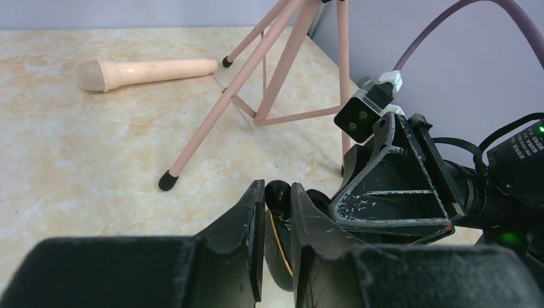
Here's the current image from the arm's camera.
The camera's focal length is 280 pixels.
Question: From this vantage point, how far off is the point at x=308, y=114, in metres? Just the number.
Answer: 0.428

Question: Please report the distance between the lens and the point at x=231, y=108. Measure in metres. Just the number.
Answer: 0.517

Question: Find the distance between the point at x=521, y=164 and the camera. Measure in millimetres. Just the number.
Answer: 212

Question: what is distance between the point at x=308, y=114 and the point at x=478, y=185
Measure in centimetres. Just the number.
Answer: 24.7

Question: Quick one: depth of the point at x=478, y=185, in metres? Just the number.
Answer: 0.232

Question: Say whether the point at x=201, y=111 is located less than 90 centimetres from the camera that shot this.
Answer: Yes.

